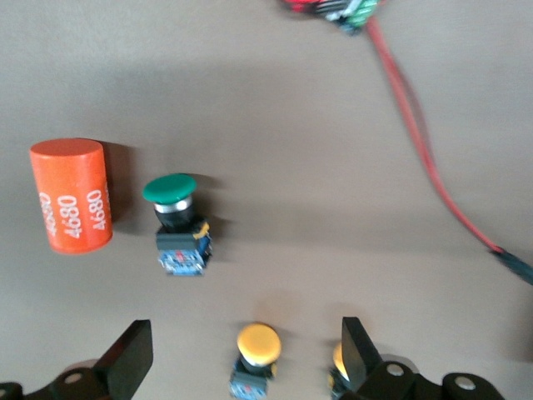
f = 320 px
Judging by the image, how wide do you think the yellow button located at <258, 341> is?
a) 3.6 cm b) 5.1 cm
a)

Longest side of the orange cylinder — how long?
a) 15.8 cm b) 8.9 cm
b)

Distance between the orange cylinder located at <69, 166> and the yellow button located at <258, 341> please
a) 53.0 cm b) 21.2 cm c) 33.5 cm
b)

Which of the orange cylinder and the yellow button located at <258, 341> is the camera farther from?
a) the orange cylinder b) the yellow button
b)

